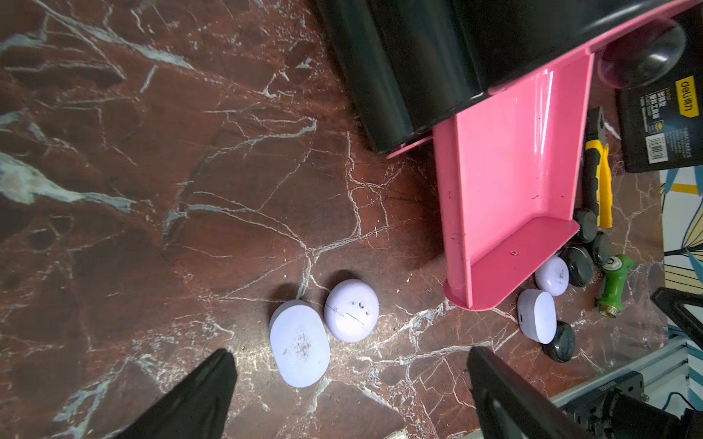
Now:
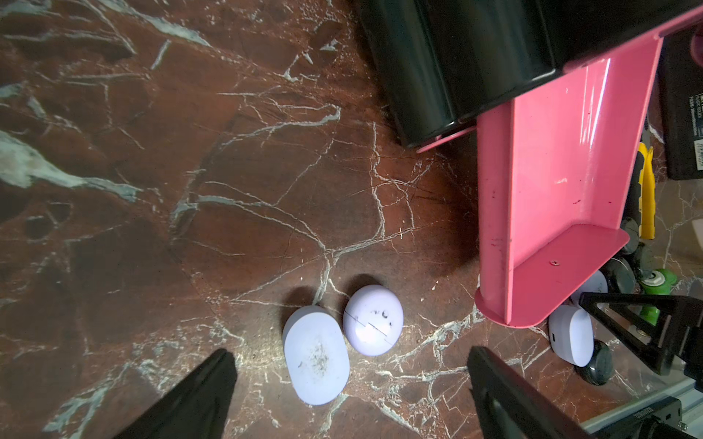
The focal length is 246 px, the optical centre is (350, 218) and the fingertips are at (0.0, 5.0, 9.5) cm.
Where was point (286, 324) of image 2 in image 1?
[272, 317]
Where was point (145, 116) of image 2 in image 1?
[136, 135]
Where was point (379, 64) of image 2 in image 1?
[348, 80]
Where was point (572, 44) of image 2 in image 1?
[489, 74]
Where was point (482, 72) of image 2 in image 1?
[429, 91]
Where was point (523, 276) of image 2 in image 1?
[485, 265]
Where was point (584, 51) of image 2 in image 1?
[500, 79]
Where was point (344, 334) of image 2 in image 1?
[326, 324]
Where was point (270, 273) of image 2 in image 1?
[255, 272]
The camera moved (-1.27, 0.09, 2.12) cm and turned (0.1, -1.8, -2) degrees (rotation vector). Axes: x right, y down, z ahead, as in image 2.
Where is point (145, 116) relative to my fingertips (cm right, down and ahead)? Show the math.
In image 1: (136, 135)
Lens distortion: small, but non-square pixels can throw off triangulation
Depth by eye ≈ 15.4 cm
Right of the camera ≈ -12.9 cm
Down from the camera ≈ -6.0 cm
Offset = (right, down, depth) − fingertips = (-12.9, -6.0, 15.4) − (0.0, 5.0, 9.5) = (-12.9, -11.0, 5.9) cm
Between the fingers? no
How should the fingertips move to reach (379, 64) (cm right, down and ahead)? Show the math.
In image 1: (348, 80)
Lens distortion: small
Corrected for the turn = (348, 80) rotated by (-0.1, 1.8, 2) degrees = (361, 81)
Shift in x = 361 − 379 = -18 px
Pixels from centre = 361 − 350 = 11 px
Depth = (focal length × move right − pixels from centre × move ahead) ÷ shift = (246 × (-1.27) − 11 × 2.12) ÷ (-18) = (-312.42 − 23.32) ÷ (-18) = -335.74 ÷ (-18) = 18.7 cm
Right of the camera ≈ 2.1 cm
Down from the camera ≈ -11.0 cm
Offset = (right, down, depth) − fingertips = (2.1, -11.0, 18.7) − (0.0, 5.0, 9.5) = (2.1, -16.0, 9.2) cm
Between the fingers? no
